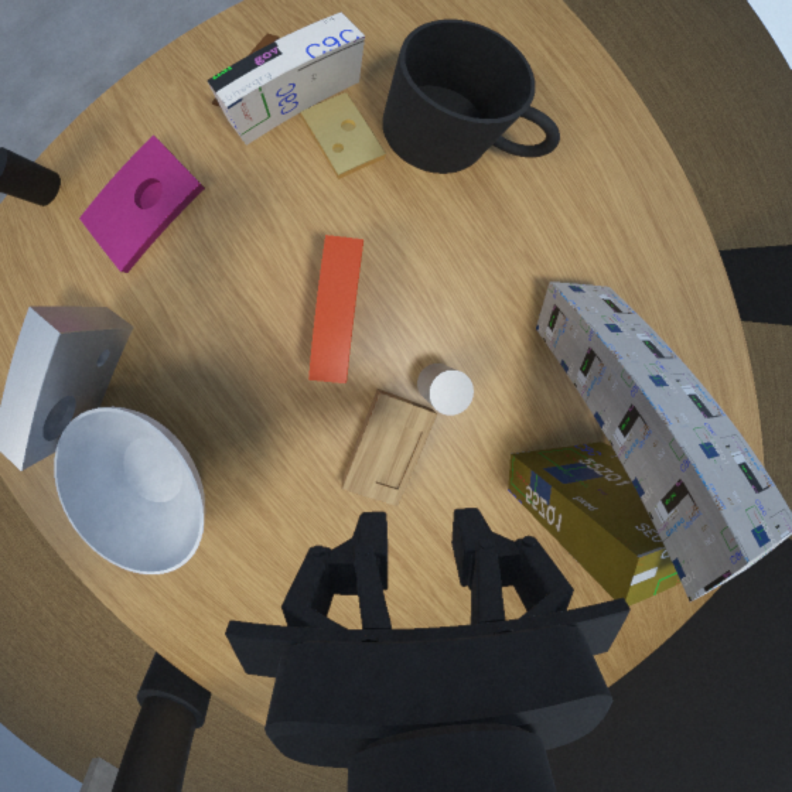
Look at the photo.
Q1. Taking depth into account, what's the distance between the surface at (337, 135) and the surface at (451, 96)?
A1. 10.0 cm

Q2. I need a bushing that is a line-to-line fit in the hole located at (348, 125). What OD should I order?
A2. 1.1 cm

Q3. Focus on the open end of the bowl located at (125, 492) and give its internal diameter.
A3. 12.3 cm

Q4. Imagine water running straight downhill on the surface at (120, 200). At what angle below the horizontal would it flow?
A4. 0 degrees

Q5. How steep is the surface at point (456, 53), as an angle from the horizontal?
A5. 90 degrees

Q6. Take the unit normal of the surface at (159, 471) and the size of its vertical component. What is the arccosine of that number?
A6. 0 degrees

